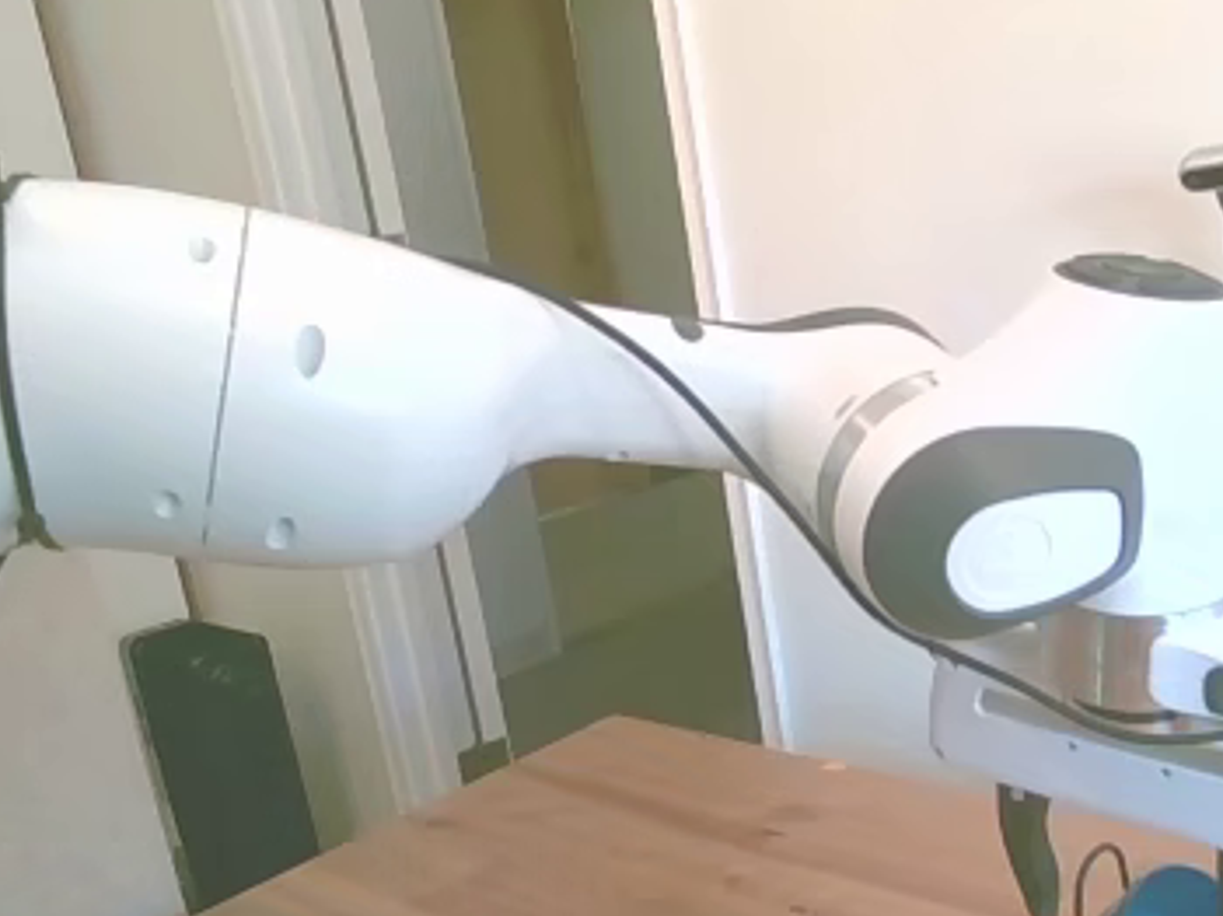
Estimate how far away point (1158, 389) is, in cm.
50.2
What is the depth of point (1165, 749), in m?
0.598
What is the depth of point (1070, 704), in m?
0.616
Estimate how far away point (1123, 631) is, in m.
0.550
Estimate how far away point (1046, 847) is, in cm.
67.0
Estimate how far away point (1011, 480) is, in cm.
47.8
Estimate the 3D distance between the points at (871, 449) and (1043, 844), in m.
0.263
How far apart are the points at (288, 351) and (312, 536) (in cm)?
5.6
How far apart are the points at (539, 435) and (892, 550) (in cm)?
14.2
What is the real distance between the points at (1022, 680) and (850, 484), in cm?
16.7
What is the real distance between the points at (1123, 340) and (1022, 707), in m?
0.202
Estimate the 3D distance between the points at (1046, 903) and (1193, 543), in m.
0.234
